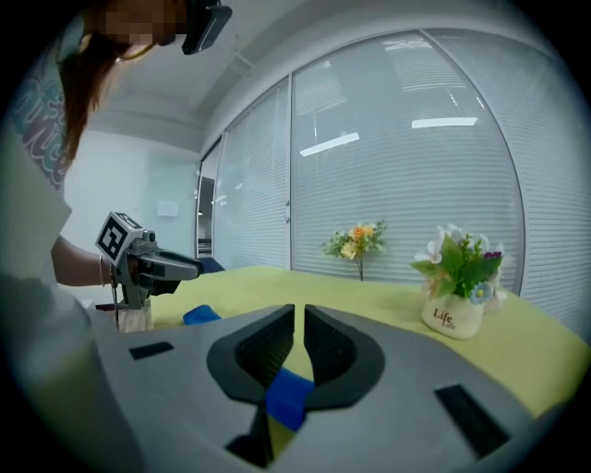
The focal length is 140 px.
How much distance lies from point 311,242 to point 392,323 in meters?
0.503

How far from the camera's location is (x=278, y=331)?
0.082 m

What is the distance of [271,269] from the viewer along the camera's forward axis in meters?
0.759

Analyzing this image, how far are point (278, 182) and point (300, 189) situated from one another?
187 mm

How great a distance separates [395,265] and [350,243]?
20.0cm

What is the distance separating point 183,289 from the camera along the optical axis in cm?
38.7

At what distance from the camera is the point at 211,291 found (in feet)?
1.331

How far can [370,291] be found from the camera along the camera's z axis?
40.7 cm

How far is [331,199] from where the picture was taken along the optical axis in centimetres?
62.5

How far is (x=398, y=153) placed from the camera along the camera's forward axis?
44.2 centimetres

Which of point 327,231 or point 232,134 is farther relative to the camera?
point 232,134

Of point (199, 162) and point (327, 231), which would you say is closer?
point (327, 231)

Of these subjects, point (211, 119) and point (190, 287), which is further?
point (211, 119)

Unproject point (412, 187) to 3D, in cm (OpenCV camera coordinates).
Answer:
(43.2, -18.5, 42.3)

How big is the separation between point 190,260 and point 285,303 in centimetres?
25.6

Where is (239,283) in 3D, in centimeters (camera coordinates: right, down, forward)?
(-22.9, 18.6, 51.0)

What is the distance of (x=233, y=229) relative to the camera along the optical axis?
1165 mm

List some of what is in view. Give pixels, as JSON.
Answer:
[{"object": "white flower pot", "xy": [457, 314]}]
